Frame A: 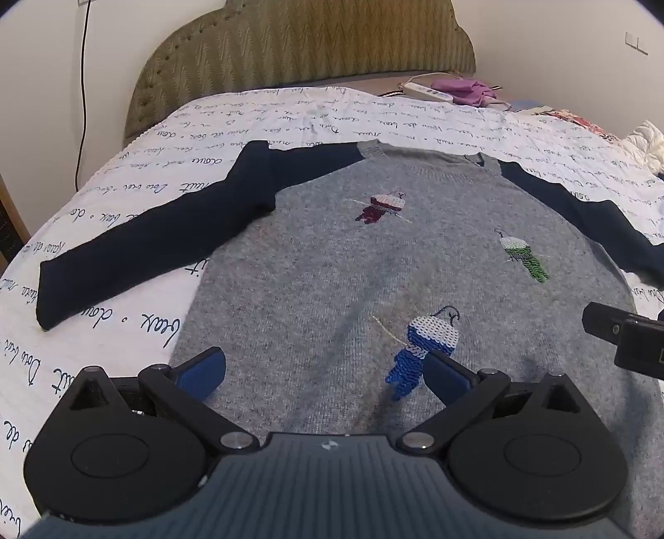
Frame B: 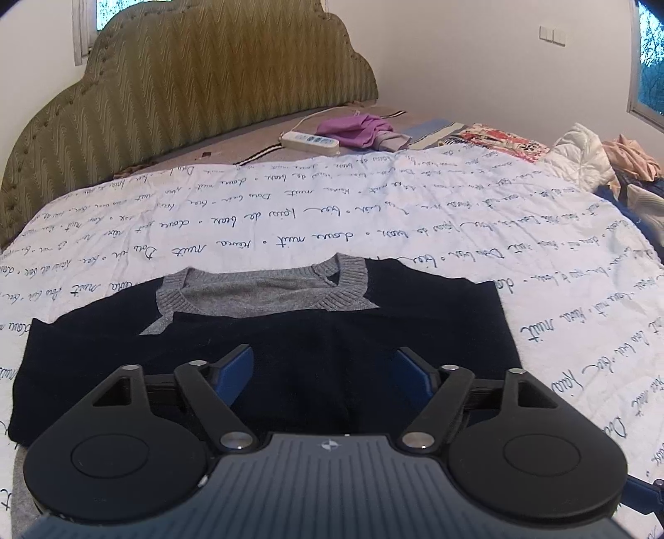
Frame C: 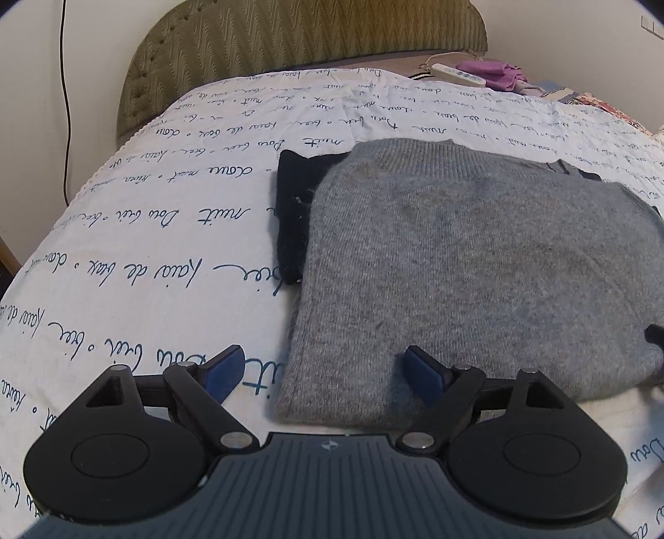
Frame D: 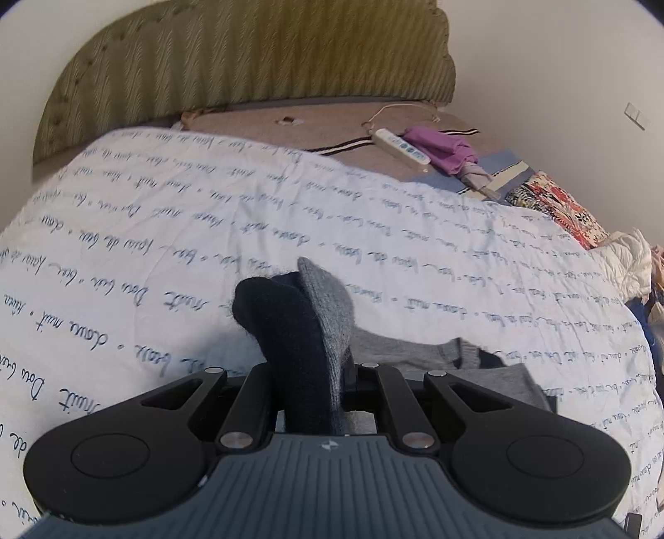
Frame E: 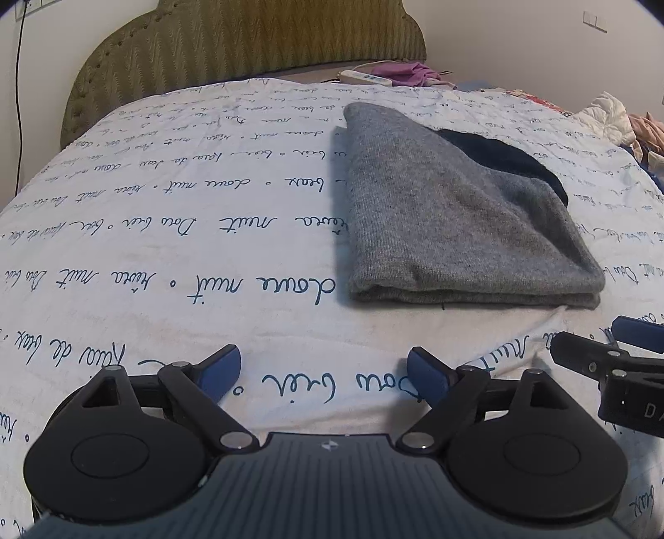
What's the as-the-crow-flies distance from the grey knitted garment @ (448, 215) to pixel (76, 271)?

290 mm

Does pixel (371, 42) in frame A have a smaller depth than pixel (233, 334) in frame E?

no

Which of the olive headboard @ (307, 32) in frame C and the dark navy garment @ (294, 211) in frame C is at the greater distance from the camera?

the olive headboard

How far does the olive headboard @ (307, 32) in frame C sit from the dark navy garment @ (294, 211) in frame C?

893 mm

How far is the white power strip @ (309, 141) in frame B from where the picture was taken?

800 mm

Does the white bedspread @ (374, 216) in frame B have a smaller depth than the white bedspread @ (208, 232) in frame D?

no

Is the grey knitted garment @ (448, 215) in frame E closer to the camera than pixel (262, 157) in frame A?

yes

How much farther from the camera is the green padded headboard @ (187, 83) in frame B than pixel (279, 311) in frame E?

613 mm

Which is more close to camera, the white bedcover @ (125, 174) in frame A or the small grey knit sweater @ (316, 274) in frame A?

the small grey knit sweater

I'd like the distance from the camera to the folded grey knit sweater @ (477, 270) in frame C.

182 mm

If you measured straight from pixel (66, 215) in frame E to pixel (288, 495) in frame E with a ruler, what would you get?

361 mm

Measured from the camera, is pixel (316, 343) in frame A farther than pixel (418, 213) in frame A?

no

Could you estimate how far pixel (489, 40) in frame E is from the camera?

1311 mm

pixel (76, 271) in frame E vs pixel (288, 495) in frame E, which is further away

pixel (76, 271) in frame E

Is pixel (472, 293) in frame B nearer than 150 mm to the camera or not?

no

